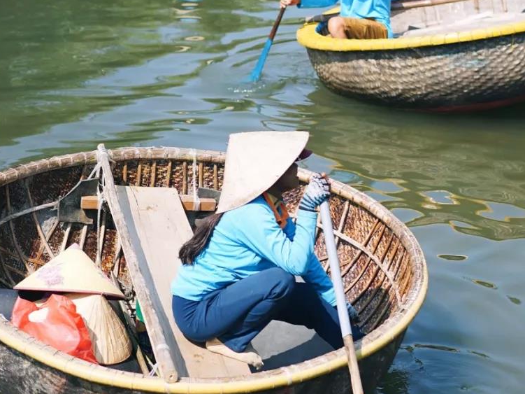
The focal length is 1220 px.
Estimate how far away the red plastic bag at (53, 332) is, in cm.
495.7
